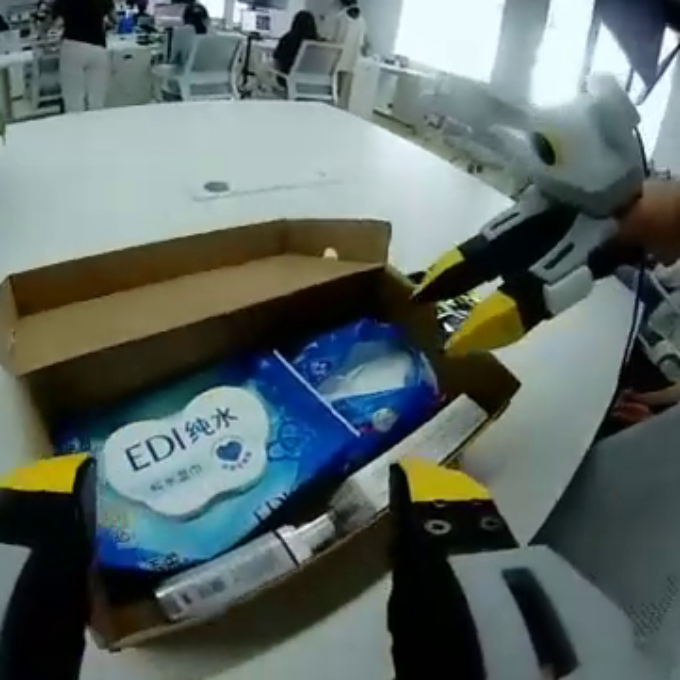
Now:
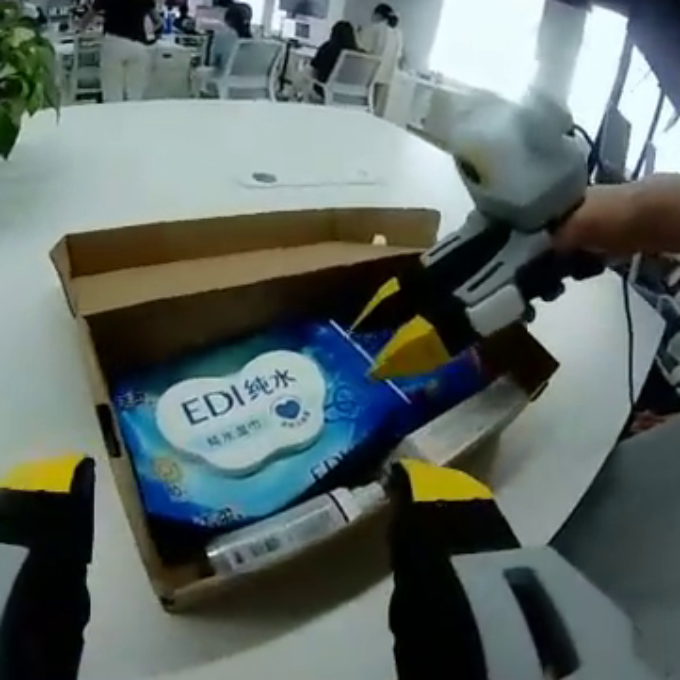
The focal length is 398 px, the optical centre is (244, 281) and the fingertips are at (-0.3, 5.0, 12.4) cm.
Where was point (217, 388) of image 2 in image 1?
[159, 432]
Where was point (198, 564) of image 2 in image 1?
[149, 603]
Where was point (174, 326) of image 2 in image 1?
[115, 367]
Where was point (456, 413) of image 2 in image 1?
[412, 441]
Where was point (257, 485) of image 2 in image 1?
[200, 528]
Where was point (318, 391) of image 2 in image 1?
[262, 428]
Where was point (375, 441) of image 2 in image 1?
[320, 479]
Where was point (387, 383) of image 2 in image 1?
[334, 415]
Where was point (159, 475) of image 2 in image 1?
[106, 522]
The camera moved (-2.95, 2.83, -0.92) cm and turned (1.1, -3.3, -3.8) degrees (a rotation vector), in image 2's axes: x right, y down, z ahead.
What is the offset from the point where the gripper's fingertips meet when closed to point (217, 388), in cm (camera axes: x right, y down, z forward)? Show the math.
Match in image 1: (159, 432)
Lens distortion: too large to triangulate
Estimated depth ≈ 24.5 cm
Right of the camera ≈ -1.7 cm
Down from the camera ≈ 6.8 cm
From the fingertips = (right, down, depth) − fingertips = (-1.7, 6.8, 24.5) − (-0.3, 5.0, 12.4) = (-1.4, 1.8, 12.1) cm
Between the fingers? no
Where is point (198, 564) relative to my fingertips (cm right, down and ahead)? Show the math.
Match in image 1: (149, 603)
Lens distortion: too large to triangulate
Estimated depth ≈ 16.9 cm
Right of the camera ≈ -2.4 cm
Down from the camera ≈ 14.8 cm
From the fingertips = (right, down, depth) − fingertips = (-2.4, 14.8, 16.9) − (-0.3, 5.0, 12.4) = (-2.1, 9.8, 4.5) cm
Between the fingers? no
